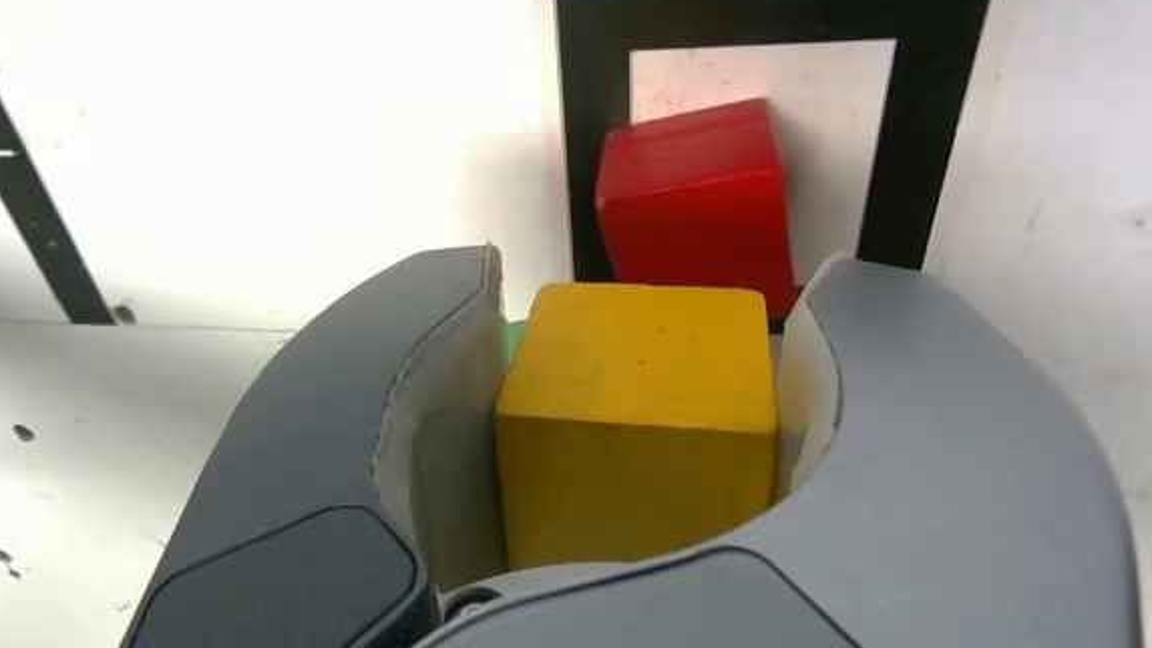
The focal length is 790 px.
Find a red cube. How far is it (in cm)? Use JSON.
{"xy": [690, 184], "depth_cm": 17.2}
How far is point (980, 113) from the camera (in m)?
0.19
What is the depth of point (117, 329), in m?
0.29
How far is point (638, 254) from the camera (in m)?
0.18
